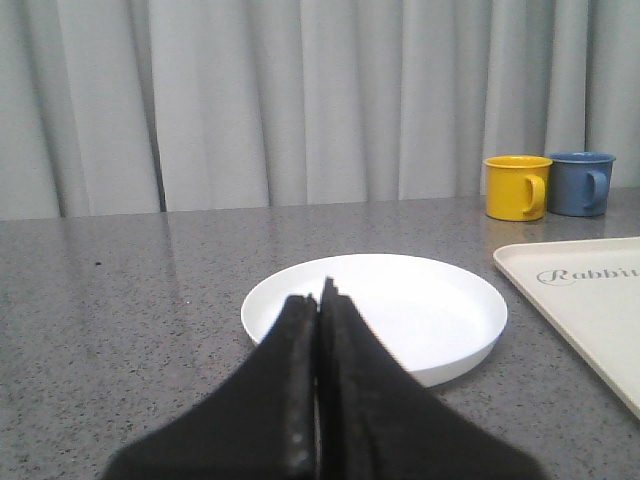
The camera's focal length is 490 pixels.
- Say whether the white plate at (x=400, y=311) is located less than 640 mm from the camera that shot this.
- yep
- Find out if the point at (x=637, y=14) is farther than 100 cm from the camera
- nope
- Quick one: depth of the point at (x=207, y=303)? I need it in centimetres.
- About 41.4 cm from the camera.
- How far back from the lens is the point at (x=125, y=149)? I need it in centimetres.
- Around 70.5 cm.
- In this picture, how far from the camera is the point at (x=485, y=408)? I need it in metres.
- Somewhere near 0.266 m.
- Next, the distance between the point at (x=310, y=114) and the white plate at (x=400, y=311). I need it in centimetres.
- Approximately 38.6 cm.
